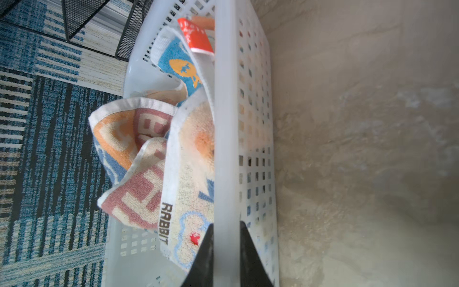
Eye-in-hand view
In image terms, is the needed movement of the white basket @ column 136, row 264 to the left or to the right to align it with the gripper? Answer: right
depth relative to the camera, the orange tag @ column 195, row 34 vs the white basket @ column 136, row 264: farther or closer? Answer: closer
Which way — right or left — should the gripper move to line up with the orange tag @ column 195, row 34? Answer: left
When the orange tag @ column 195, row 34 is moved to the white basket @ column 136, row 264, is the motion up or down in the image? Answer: down
